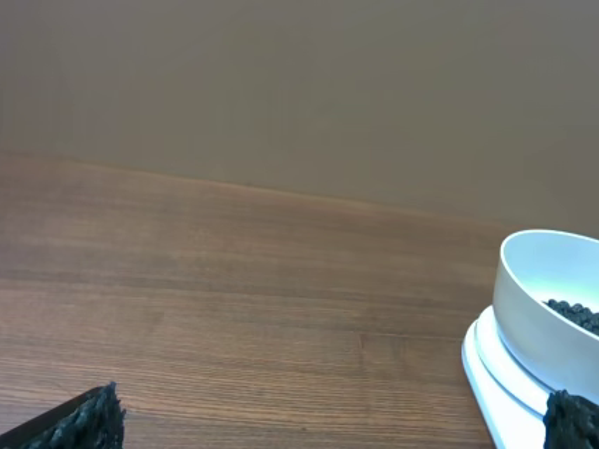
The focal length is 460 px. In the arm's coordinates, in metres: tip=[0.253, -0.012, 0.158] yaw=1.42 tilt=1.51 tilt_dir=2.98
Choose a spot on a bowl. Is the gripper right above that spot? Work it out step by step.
Bowl: pixel (560, 265)
Spot straight below the gripper: below the image
Gap right in the image ≈ 0.206 m
Gap up in the image ≈ 0.270 m
Image right, in the arm's axes = (cos(yaw), sin(yaw)) = (cos(1.42), sin(1.42)) = (0.150, 0.989)
Image up, in the arm's axes = (-sin(yaw), cos(yaw)) = (-0.989, 0.150)
Move = gap right * image right + gap up * image up = 0.206 * (0.150, 0.989) + 0.270 * (-0.989, 0.150) = (-0.236, 0.244) m
Goal = tip + move = (0.253, -0.012) + (-0.236, 0.244) = (0.017, 0.232) m
Distance to move = sqrt((-0.236)^2 + 0.244^2) = 0.339 m
Lined up (within 0.02 m)? 0.339 >= 0.02, so no
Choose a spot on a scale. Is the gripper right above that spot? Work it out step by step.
Scale: pixel (509, 393)
Spot straight below the gripper: below the image
Gap right in the image ≈ 0.142 m
Gap up in the image ≈ 0.161 m
Image right, in the arm's axes = (cos(yaw), sin(yaw)) = (cos(1.42), sin(1.42)) = (0.150, 0.989)
Image up, in the arm's axes = (-sin(yaw), cos(yaw)) = (-0.989, 0.150)
Move = gap right * image right + gap up * image up = 0.142 * (0.150, 0.989) + 0.161 * (-0.989, 0.150) = (-0.138, 0.165) m
Goal = tip + move = (0.253, -0.012) + (-0.138, 0.165) = (0.115, 0.153) m
Distance to move = sqrt((-0.138)^2 + 0.165^2) = 0.215 m
Lined up (within 0.02 m)? 0.215 >= 0.02, so no
